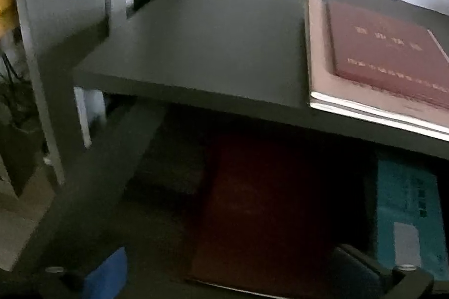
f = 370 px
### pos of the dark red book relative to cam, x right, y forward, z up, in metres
(0.032, 0.399, -0.051)

